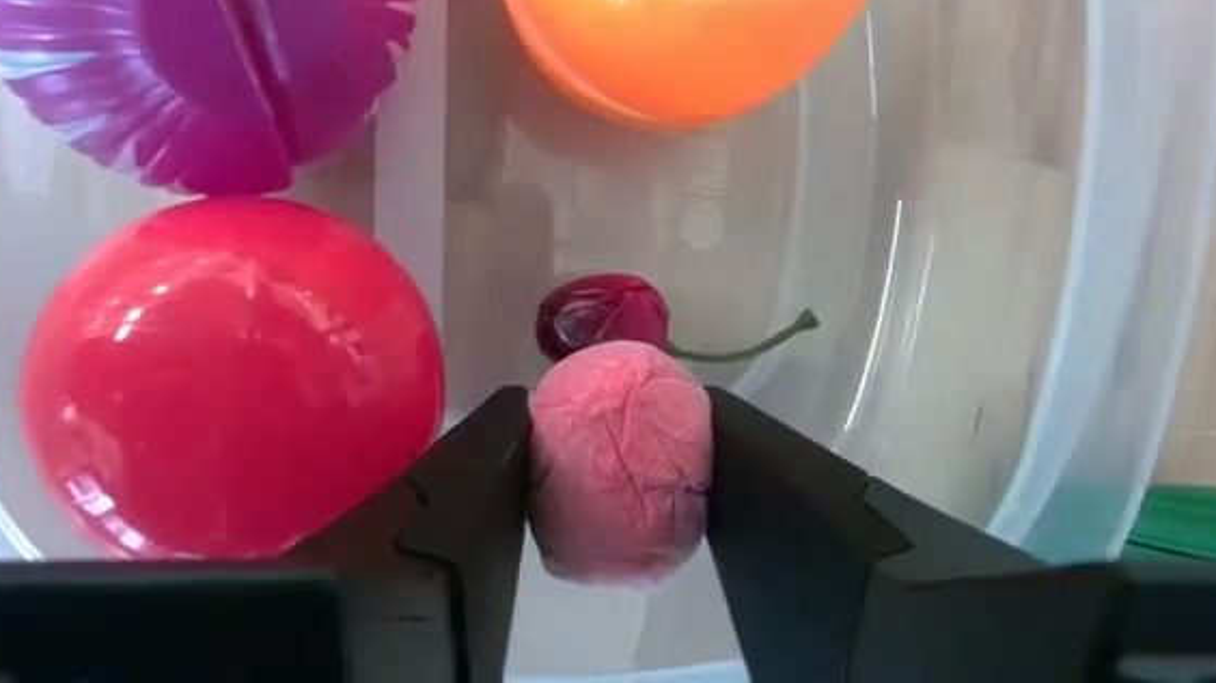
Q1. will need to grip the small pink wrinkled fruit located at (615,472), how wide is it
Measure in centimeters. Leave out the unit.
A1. 2

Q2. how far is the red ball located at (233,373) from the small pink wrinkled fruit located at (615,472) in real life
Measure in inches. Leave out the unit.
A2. 2

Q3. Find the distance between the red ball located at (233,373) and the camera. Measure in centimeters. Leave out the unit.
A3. 8

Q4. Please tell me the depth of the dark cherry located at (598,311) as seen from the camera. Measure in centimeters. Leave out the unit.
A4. 11

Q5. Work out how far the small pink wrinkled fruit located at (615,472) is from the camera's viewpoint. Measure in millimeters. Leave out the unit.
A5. 87

